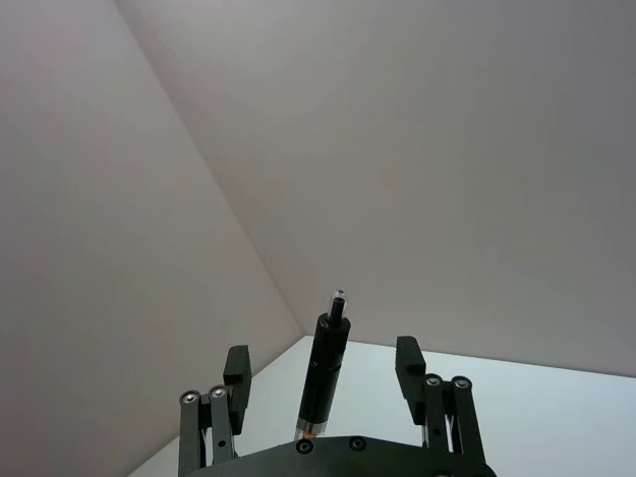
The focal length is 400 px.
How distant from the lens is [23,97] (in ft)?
1.977

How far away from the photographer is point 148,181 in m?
0.696

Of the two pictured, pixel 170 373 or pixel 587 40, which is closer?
pixel 587 40

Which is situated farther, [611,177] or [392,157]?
[392,157]

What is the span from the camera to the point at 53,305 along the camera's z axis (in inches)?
24.43

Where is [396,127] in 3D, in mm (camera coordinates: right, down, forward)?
(82, -117, 422)

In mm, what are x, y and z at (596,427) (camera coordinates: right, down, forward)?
(243, 165, 351)

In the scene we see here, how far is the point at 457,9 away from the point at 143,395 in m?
0.718

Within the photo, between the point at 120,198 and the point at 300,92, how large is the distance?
38.0 centimetres

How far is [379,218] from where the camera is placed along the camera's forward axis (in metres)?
0.513

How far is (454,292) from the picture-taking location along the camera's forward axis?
48.8 cm

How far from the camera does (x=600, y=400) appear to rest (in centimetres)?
37.1

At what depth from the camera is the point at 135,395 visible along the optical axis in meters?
0.681

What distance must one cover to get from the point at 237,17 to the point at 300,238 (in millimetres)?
335

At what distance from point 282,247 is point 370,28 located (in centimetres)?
43.2

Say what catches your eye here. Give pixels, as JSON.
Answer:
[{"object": "pen", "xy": [327, 376]}]

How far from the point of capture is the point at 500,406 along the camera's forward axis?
42.9 cm

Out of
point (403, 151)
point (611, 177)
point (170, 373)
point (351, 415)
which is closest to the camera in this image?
point (611, 177)
